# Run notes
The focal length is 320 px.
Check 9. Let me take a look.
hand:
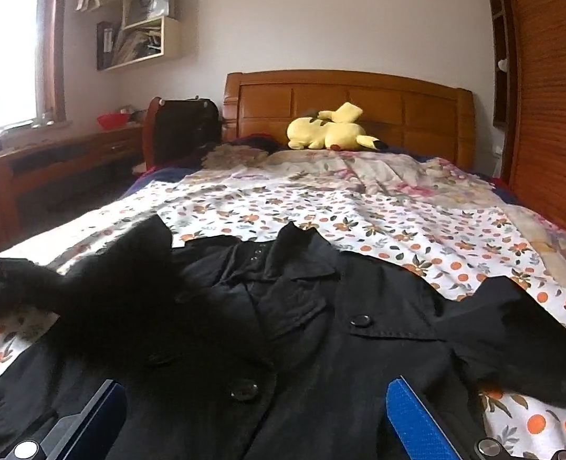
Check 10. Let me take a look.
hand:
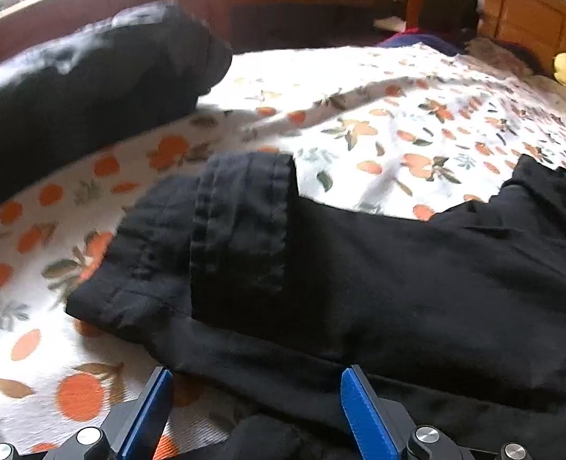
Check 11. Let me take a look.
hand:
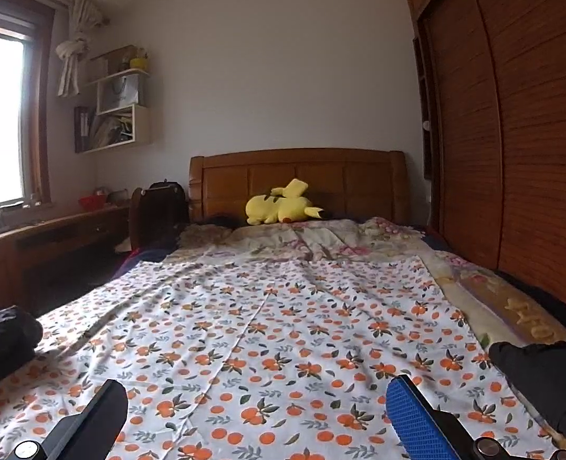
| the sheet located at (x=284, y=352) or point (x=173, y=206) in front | sheet located at (x=284, y=352) |
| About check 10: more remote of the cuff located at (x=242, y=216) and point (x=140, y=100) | point (x=140, y=100) |
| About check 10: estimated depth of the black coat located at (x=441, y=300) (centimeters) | 13.7 |
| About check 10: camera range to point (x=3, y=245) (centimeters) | 16.6 |
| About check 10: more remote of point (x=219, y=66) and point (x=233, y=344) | point (x=219, y=66) |
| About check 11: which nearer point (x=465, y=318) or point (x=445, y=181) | point (x=465, y=318) |
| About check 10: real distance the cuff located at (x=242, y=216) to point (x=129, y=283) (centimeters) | 6.1 |
